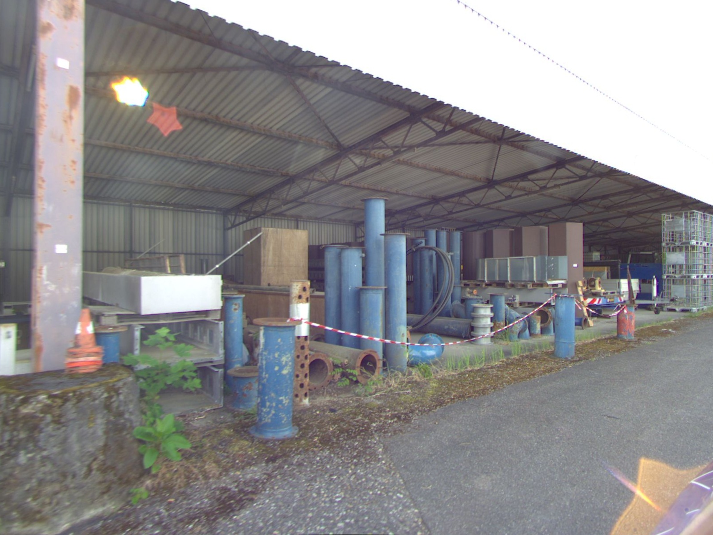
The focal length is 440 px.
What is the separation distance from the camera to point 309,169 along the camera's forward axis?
1425 cm

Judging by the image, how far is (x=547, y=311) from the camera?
33.4ft

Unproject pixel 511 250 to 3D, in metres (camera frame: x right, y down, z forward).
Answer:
(4.70, -0.49, 13.47)

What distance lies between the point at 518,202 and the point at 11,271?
21.8m

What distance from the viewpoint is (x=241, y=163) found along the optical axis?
542 inches

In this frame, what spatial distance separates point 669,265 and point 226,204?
17.4 metres

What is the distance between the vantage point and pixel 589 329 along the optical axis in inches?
372

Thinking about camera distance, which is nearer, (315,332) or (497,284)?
(315,332)

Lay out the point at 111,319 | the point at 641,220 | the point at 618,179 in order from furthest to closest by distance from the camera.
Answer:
the point at 641,220
the point at 618,179
the point at 111,319

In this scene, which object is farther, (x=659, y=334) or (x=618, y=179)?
(x=618, y=179)

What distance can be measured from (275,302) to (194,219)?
450 inches

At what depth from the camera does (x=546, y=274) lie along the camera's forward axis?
1086 cm

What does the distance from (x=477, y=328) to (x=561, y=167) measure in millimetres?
11138

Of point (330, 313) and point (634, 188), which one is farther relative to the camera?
point (634, 188)

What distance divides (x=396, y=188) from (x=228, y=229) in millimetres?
7572

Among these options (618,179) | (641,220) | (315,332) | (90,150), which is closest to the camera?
(315,332)

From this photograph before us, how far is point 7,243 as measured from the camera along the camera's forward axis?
564 inches

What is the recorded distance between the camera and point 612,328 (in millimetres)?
10336

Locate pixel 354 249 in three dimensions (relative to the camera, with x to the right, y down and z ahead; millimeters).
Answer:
(-26, -255, 6475)

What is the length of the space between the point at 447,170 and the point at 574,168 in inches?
167

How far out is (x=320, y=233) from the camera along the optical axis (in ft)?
74.6

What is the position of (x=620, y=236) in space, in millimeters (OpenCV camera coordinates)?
(25207, -2808, 42566)

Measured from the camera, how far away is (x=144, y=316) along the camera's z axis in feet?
15.8
